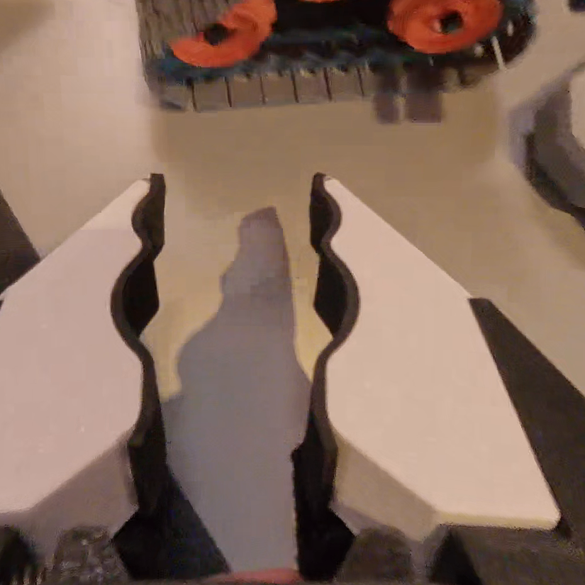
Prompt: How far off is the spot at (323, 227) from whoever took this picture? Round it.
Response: 13 cm

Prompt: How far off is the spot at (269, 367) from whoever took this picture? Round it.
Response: 19 cm

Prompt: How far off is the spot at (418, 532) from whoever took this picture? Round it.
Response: 7 cm

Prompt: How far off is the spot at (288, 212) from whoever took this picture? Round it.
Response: 20 cm

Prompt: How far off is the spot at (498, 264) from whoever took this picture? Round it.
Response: 21 cm

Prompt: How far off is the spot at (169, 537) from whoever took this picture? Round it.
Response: 16 cm

